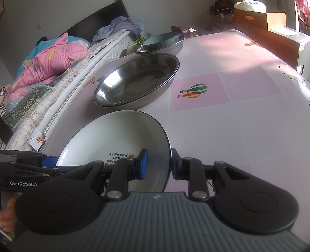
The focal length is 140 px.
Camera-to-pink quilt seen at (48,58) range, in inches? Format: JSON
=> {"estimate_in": 25.7}
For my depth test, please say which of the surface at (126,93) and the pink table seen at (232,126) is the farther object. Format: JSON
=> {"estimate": "surface at (126,93)"}
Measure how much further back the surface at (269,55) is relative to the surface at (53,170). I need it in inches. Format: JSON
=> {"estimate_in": 4.5}
